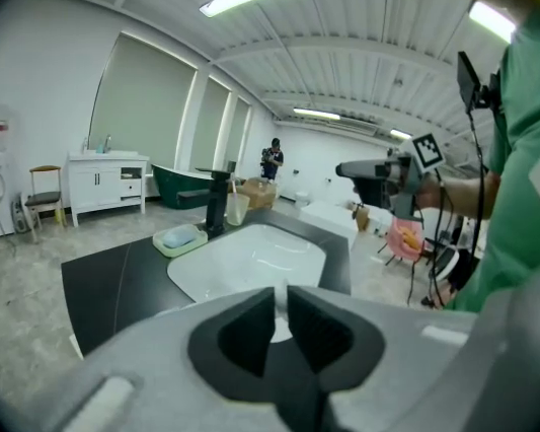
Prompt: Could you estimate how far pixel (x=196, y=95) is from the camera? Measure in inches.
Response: approximately 89.2 in

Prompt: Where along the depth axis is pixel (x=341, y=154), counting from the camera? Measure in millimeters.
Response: approximately 4301 mm

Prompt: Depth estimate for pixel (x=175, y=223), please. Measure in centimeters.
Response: approximately 189.3 cm

